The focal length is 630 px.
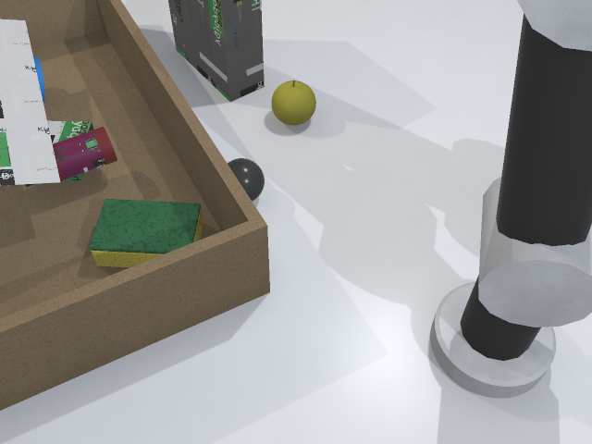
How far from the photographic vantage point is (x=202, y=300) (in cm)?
65.6

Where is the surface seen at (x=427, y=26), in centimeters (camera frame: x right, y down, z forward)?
(22.2, -32.9, 105.4)

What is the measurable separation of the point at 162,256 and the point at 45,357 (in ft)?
0.482

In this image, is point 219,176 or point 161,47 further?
point 161,47

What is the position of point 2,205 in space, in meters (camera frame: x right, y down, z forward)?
(-0.369, -0.020, 0.787)

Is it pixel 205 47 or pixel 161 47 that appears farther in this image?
pixel 161 47

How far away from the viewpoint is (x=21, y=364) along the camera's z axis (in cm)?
58.6

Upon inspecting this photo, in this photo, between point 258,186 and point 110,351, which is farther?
point 258,186

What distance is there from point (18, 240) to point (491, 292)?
0.550 meters

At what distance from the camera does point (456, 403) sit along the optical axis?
2.064 feet

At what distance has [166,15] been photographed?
3.504ft

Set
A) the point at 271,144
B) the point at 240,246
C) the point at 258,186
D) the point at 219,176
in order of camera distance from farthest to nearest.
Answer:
the point at 271,144 → the point at 258,186 → the point at 219,176 → the point at 240,246

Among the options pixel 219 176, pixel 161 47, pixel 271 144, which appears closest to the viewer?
pixel 219 176

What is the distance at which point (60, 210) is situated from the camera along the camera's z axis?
78.3 centimetres

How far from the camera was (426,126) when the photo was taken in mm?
894

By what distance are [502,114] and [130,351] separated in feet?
2.009

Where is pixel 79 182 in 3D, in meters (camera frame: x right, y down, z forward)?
(-0.282, -0.051, 0.814)

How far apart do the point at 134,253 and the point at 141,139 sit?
0.733ft

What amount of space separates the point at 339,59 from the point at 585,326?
542 mm

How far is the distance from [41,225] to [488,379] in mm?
545

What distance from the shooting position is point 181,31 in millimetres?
950

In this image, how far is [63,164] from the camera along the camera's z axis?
74.9cm

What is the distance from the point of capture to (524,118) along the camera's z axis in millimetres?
416
